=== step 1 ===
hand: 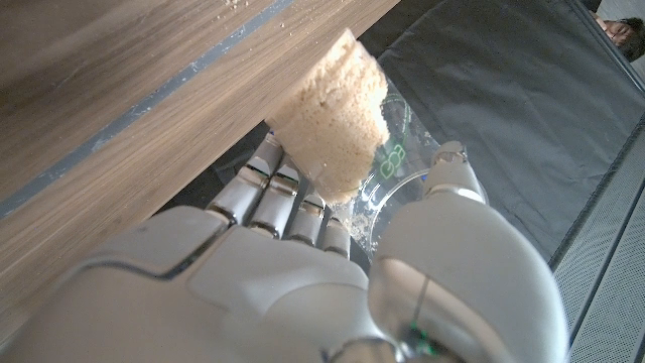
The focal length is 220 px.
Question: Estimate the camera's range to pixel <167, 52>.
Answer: 206 mm

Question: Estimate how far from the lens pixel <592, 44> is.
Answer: 808 mm

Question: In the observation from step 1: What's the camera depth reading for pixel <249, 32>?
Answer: 270 mm

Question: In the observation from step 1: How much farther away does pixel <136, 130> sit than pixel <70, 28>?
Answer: 106 mm

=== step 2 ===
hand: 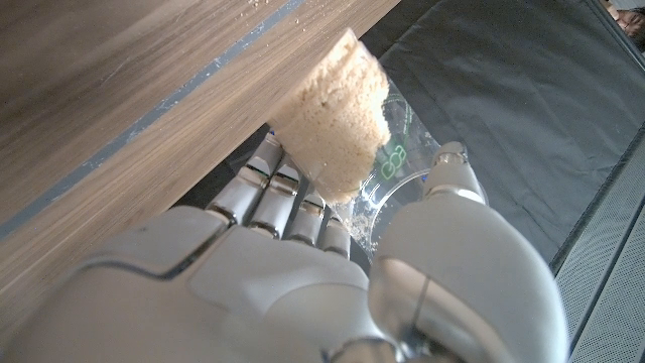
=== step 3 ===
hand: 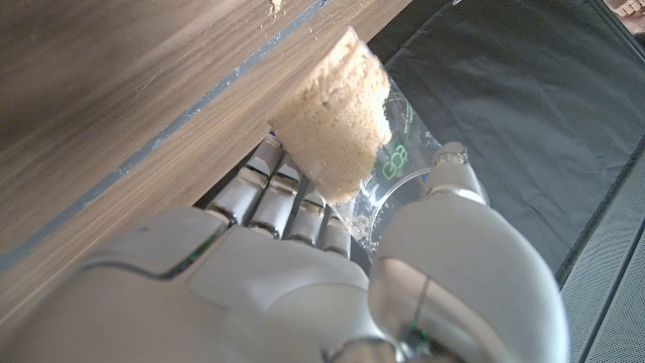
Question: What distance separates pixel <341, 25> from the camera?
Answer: 414 mm

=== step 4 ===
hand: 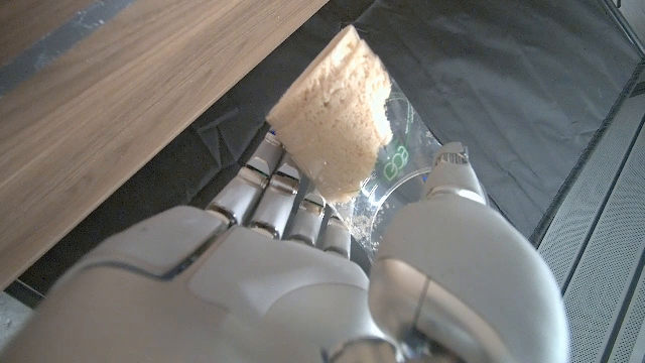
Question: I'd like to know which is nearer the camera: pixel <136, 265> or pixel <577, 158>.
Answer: pixel <136, 265>

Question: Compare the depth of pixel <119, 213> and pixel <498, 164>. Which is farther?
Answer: pixel <498, 164>

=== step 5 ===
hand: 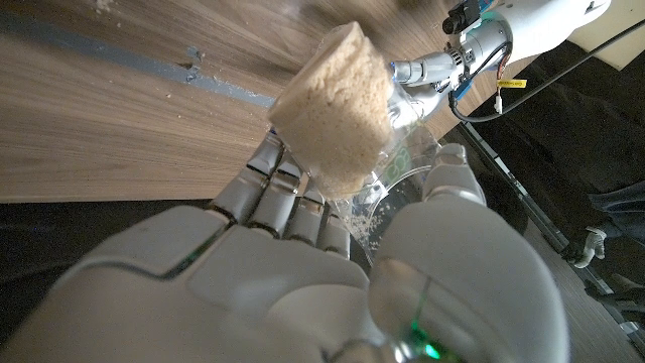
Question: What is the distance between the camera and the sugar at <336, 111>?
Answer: 100 mm

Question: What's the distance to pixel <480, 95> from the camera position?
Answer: 653 mm

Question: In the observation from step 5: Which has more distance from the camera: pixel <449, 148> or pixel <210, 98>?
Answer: pixel <210, 98>

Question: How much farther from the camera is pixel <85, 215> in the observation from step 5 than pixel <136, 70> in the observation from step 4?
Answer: 104 mm

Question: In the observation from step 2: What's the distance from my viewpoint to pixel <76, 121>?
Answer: 182 mm

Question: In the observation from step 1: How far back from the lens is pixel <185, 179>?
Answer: 447 mm

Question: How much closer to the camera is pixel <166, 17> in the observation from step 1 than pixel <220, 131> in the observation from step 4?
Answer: 299 mm

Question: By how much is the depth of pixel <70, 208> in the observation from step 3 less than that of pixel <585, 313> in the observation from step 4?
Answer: 935 mm

